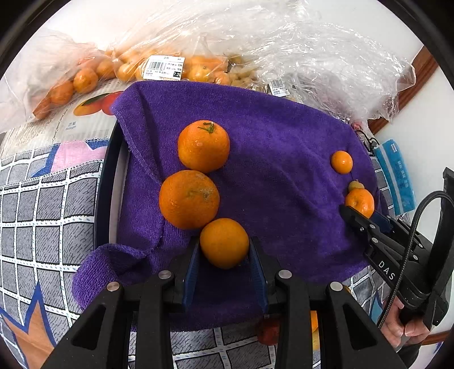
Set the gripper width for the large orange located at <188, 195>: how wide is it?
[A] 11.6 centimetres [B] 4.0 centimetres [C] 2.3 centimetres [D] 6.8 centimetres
[B]
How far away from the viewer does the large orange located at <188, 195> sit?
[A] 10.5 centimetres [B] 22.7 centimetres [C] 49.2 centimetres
[A]
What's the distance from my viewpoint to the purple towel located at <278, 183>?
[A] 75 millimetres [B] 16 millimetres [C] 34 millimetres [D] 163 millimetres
[D]
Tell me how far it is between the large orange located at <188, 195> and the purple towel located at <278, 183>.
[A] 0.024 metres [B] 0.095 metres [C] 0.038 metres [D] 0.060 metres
[B]
